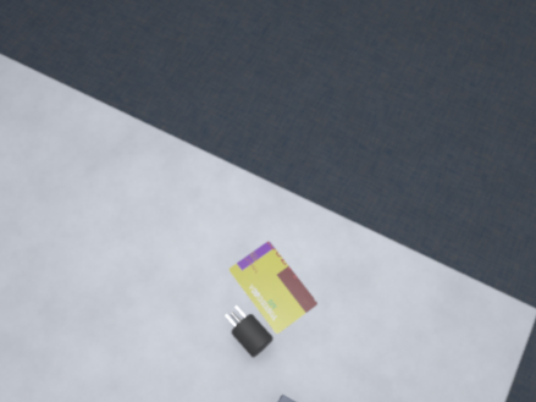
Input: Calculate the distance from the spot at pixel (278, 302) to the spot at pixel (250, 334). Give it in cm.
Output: Around 5.7 cm
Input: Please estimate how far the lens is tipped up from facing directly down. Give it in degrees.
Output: Around 23 degrees
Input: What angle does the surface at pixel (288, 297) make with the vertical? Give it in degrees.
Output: Around 90 degrees
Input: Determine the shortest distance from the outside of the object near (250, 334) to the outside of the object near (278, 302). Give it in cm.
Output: Around 1.0 cm
